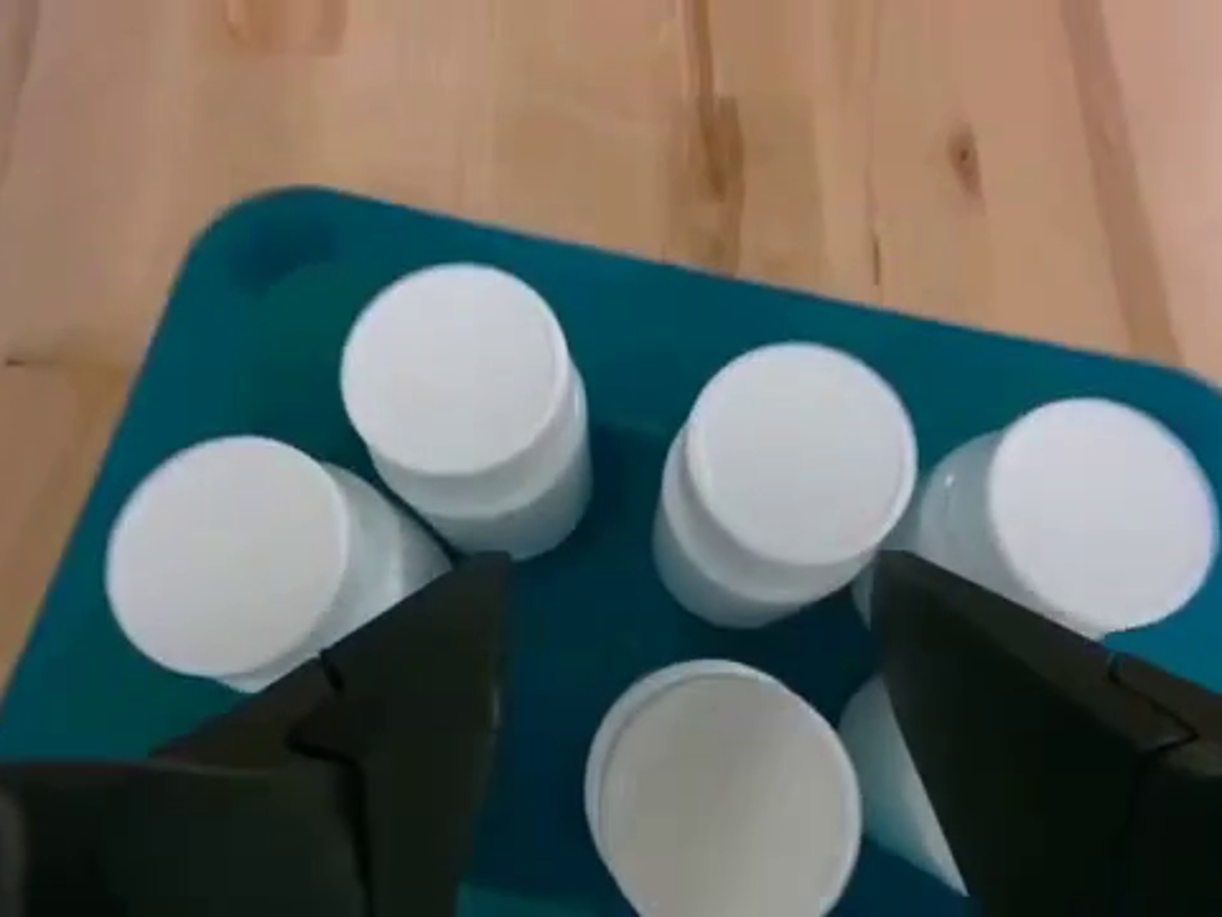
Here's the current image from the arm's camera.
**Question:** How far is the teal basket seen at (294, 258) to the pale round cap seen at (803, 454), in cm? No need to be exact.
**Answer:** 10 cm

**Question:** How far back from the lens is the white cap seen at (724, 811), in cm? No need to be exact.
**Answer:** 11 cm

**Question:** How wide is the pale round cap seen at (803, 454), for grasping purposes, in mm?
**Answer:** 35 mm

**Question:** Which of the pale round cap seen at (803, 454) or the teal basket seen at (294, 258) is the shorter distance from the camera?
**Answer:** The pale round cap

